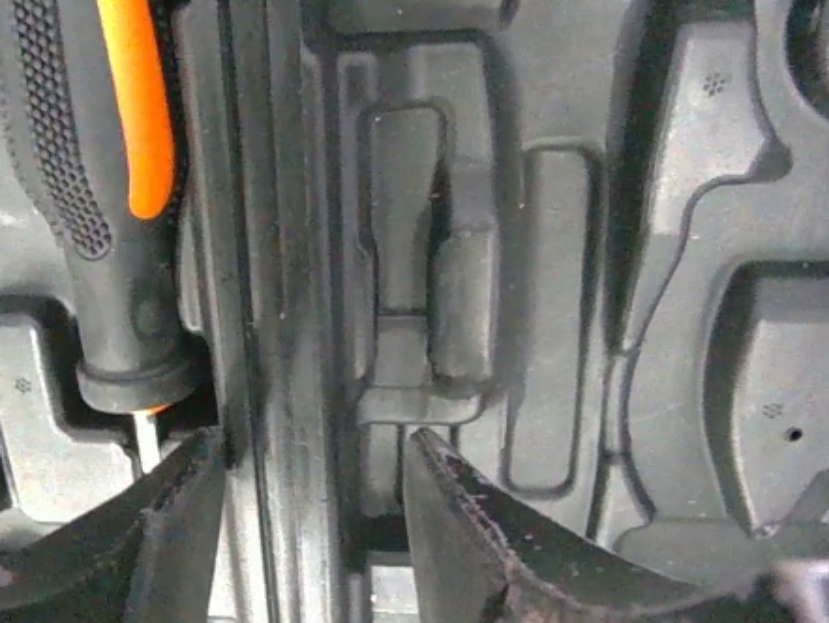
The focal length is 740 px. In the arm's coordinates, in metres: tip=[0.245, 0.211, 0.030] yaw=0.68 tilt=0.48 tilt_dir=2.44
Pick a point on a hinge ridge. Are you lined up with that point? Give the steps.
Hinge ridge: at (276, 175)
Going straight down, the gripper lands at: (314, 443)
Error right in the image ~ -0.004 m
Error up in the image ~ 0.055 m
Image right, in the arm's axes = (cos(yaw), sin(yaw)) = (cos(0.68), sin(0.68)) = (0.778, 0.629)
Image up, in the arm's axes = (-sin(yaw), cos(yaw)) = (-0.629, 0.778)
Move = error right * image right + error up * image up = -0.004 * (0.778, 0.629) + 0.055 * (-0.629, 0.778) = (-0.038, 0.040) m
Goal = tip + move = (0.245, 0.211) + (-0.038, 0.040) = (0.207, 0.251) m
Length of the move = sqrt((-0.038)**2 + 0.040**2) = 0.055 m
Lined up (within 0.02 m)? 0.055 >= 0.02, so no
